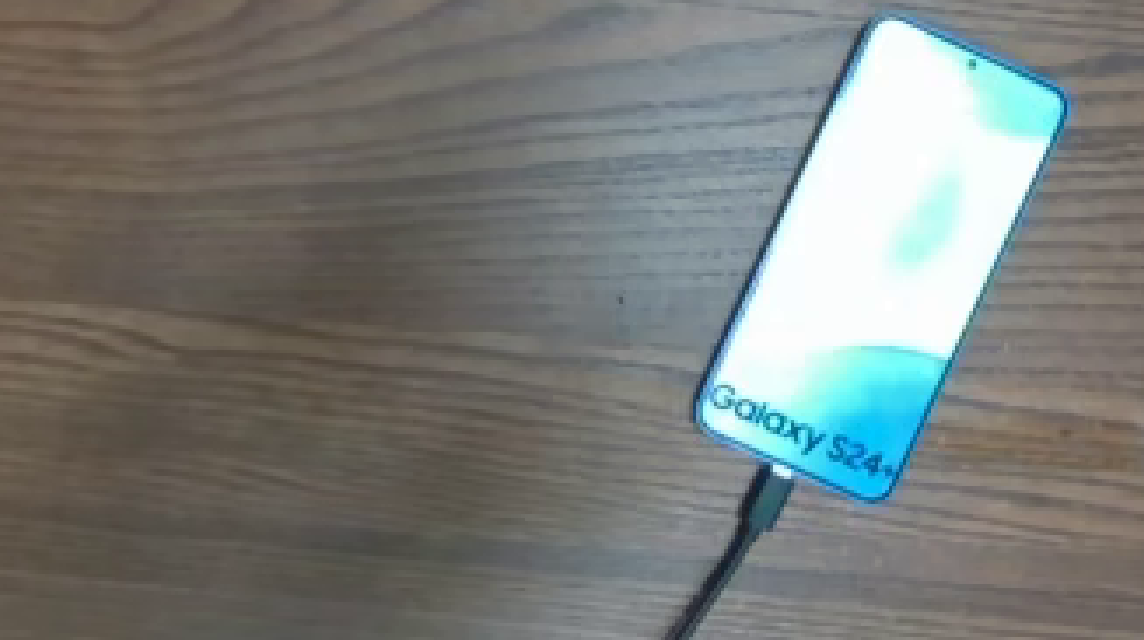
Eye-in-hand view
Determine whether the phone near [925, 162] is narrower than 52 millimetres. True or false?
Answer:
False
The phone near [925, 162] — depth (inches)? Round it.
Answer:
~15 inches
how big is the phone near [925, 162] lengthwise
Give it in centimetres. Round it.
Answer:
~16 centimetres
